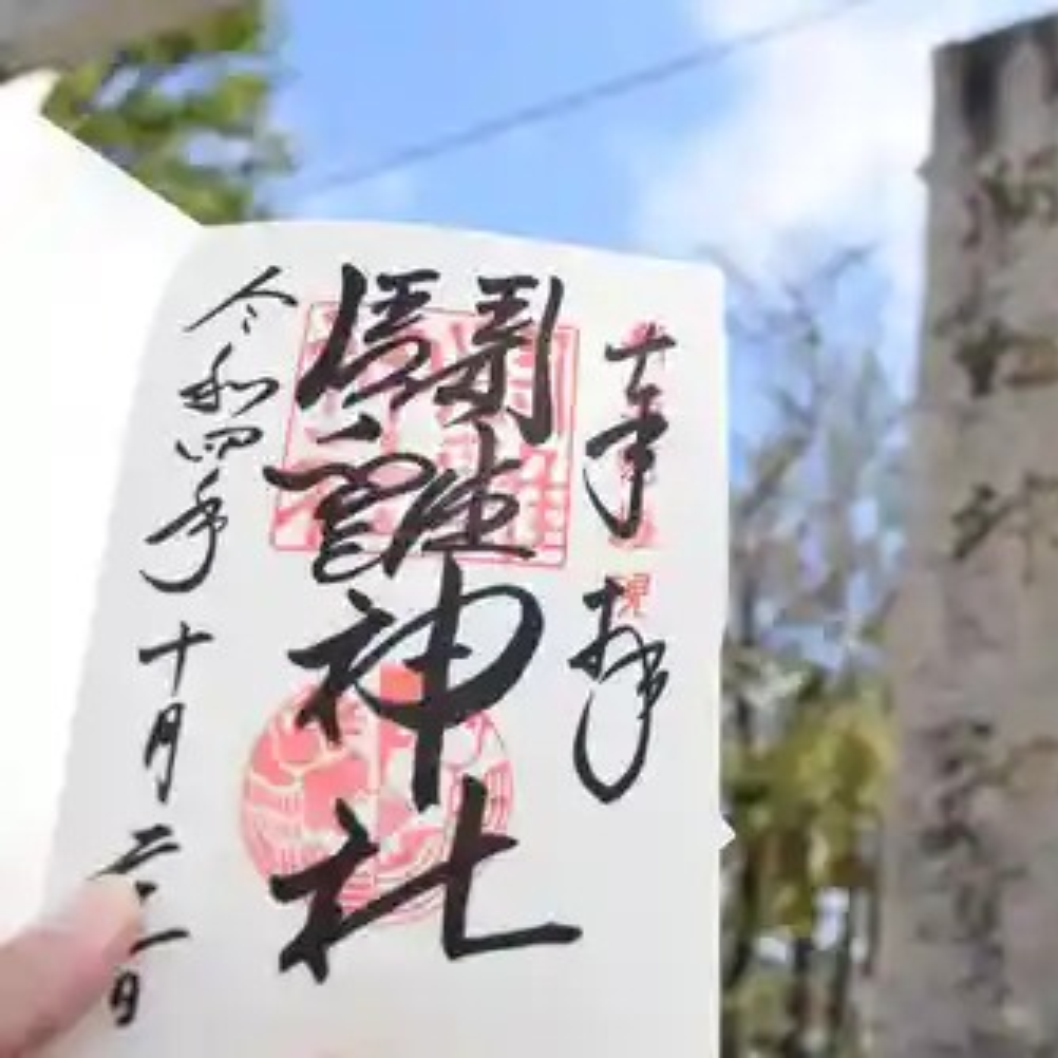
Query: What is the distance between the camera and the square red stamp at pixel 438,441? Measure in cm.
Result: ~50.2 centimeters
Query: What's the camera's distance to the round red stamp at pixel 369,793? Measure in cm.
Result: ~46.7 centimeters
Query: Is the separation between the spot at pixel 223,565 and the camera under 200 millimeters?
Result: No
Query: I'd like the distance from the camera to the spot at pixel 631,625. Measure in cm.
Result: ~49.1 centimeters
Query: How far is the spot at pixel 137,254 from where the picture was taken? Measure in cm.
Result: ~50.7 centimeters
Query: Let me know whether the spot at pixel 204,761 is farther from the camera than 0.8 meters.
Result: No
